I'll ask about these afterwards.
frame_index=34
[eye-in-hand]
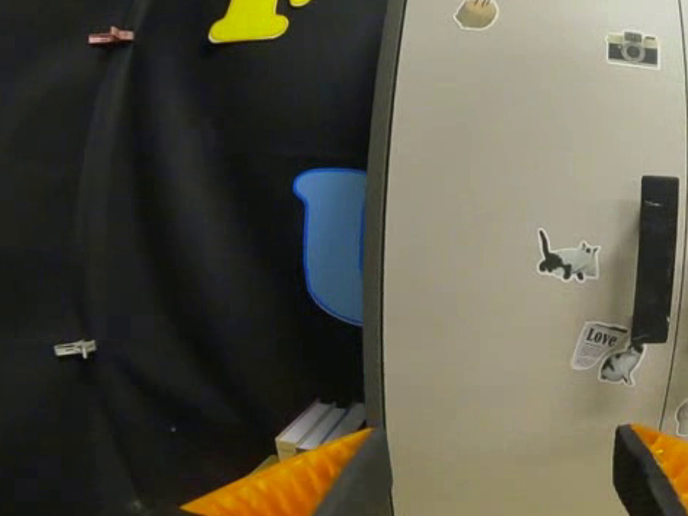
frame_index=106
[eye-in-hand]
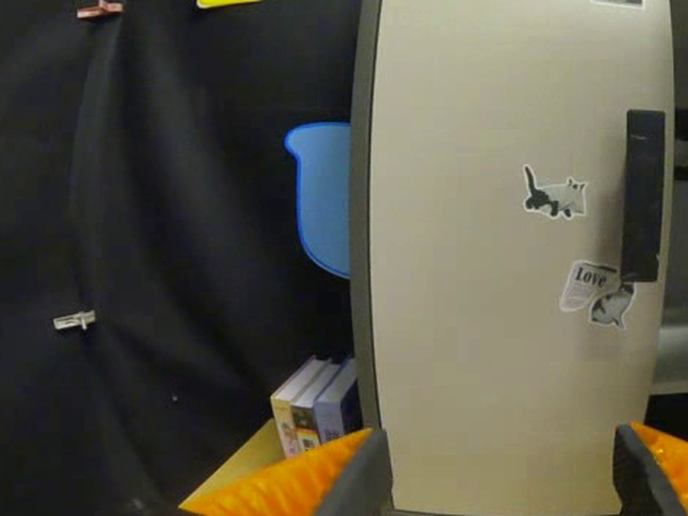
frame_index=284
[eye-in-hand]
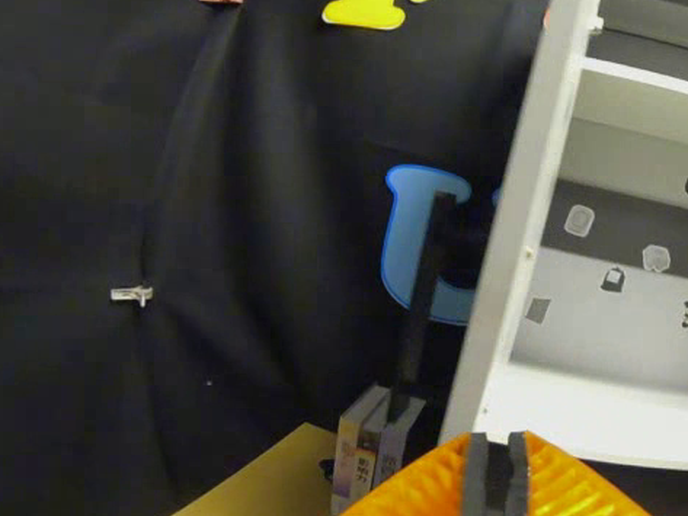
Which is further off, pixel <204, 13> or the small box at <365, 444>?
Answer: Pixel <204, 13>.
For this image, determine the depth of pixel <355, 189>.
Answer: 872 mm.
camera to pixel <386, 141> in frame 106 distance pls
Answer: 375 mm.
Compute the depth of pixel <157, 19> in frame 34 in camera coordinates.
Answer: 834 mm.
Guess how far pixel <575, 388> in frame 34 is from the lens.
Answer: 351 mm.
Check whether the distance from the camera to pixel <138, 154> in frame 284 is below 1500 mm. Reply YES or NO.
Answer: YES.
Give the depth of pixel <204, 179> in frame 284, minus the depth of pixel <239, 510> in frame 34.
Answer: 813 mm.
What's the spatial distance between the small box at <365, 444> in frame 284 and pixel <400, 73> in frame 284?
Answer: 721 mm.
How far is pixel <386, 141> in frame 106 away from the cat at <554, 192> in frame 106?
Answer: 148 mm.
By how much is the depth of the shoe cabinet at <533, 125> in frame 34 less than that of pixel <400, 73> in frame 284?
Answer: 474 mm.
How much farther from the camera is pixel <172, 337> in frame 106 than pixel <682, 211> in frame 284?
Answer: 385 mm.
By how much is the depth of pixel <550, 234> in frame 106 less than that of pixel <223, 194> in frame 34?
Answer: 514 mm.
